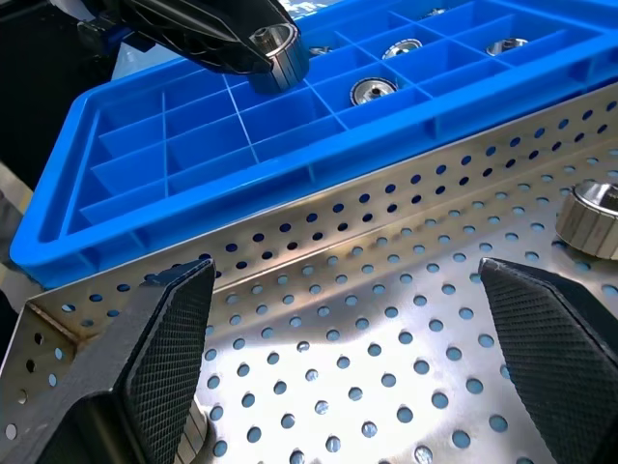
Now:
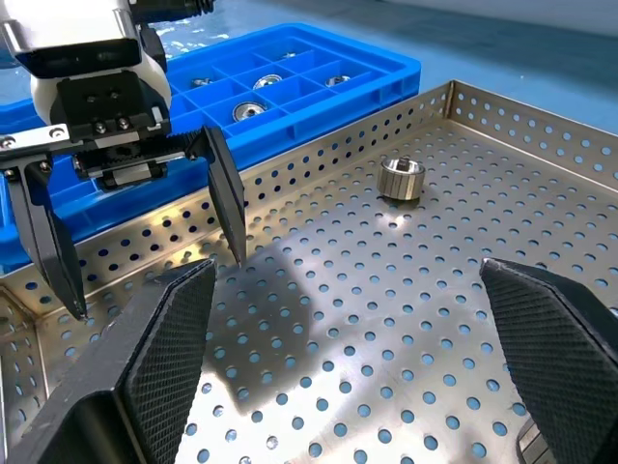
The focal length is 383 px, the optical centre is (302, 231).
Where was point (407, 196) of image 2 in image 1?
[614, 255]
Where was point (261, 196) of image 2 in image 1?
[366, 218]
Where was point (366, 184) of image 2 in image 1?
[535, 215]
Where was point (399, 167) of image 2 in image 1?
[606, 201]
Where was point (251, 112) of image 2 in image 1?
[376, 92]
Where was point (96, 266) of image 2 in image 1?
hidden
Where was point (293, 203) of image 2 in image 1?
[411, 231]
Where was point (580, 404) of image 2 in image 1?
on the gripper
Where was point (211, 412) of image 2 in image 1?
out of view
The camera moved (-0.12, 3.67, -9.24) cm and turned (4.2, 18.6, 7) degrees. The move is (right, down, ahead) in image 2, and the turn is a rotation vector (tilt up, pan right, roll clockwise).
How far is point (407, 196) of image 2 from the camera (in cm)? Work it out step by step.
Match in image 1: (614, 255)
Lens distortion: small
Without the rotation = (614, 255) rotated by (-4.2, -18.6, -7) degrees = (449, 252)
Parallax in y = 252 − 196 = 56 px
Pixels from centre = 252 − 231 = 21 px
Depth = (focal length × move down − pixels from centre × move ahead) ÷ parallax = (383 × 3.67 − 21 × (-9.24)) ÷ 56 = (1405.61 − (-194.04)) ÷ 56 = 1599.65 ÷ 56 = 28.6 cm
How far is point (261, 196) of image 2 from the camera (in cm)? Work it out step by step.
Match in image 1: (366, 218)
Lens distortion: small
Without the rotation = (366, 218) rotated by (-4.2, -18.6, -7) degrees = (240, 246)
Parallax in y = 246 − 196 = 50 px
Pixels from centre = 246 − 231 = 15 px
Depth = (focal length × move down − pixels from centre × move ahead) ÷ parallax = (383 × 3.67 − 15 × (-9.24)) ÷ 50 = (1405.61 − (-138.6)) ÷ 50 = 1544.21 ÷ 50 = 30.9 cm
